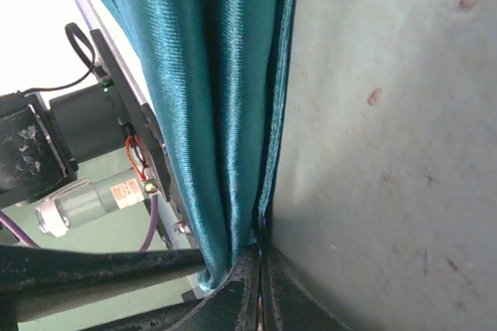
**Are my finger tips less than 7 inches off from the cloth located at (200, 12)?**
yes

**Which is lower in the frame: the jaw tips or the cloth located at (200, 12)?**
the jaw tips

